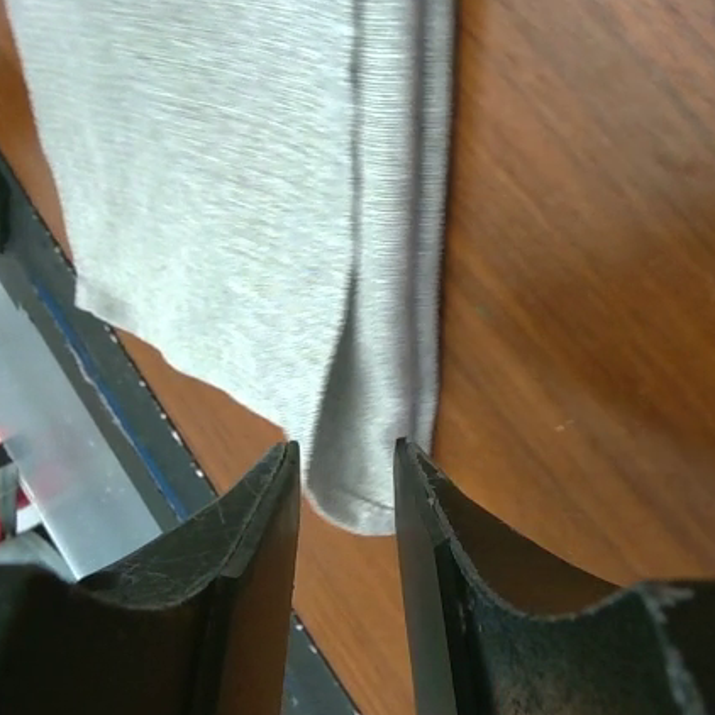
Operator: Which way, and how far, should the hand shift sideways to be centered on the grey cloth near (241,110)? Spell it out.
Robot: Left: thirty-one millimetres
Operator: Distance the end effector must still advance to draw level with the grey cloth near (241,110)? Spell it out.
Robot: One hundred five millimetres
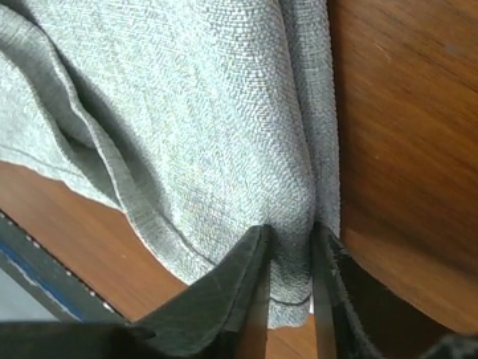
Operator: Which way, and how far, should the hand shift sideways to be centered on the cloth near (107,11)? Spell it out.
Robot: Left: fifty-four millimetres
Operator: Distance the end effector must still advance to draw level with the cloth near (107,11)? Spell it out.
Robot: Fifty-five millimetres
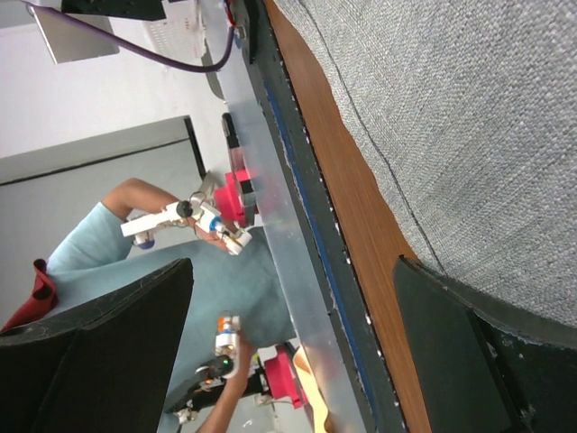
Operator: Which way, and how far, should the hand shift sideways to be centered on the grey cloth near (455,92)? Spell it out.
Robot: Right: forty-five millimetres
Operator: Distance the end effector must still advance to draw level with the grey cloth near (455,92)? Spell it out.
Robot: Six millimetres
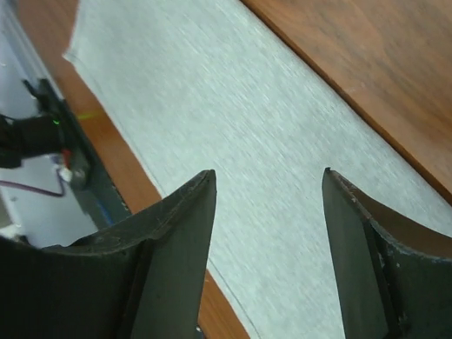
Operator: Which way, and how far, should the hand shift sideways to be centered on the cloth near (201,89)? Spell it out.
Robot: Left: sixty-four millimetres
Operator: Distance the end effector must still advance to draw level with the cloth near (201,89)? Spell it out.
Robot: One hundred fifty-seven millimetres
